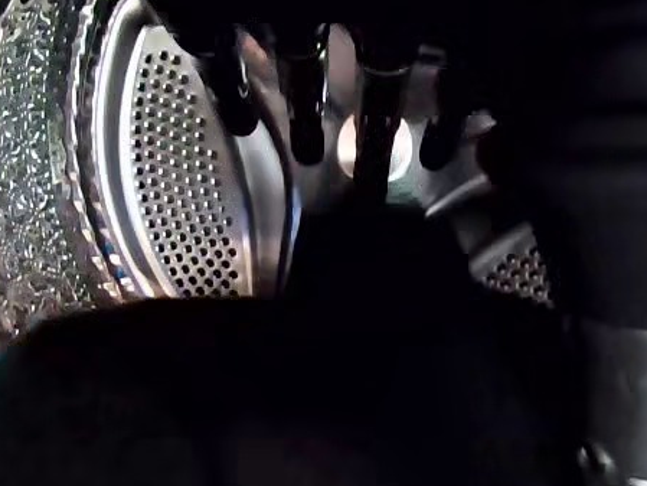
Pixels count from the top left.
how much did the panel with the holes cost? can't tell from a photo
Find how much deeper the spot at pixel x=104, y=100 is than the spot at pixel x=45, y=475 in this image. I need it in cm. 34.9
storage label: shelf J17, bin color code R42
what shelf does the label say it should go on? it should go on shelf J17.
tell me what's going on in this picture it's a dark close-up with a big black shape covering much of the lower and right side. behind it there are shiny silver panels full of small round holes, and a rough, glittery silvery-green surface runs down the left edge. a few dark finger-like shapes hang down from the top in front of a bright round spot.
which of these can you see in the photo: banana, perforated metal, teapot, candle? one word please metal
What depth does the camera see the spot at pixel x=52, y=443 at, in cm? 8.3
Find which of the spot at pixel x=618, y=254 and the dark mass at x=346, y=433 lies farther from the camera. dark mass at x=346, y=433
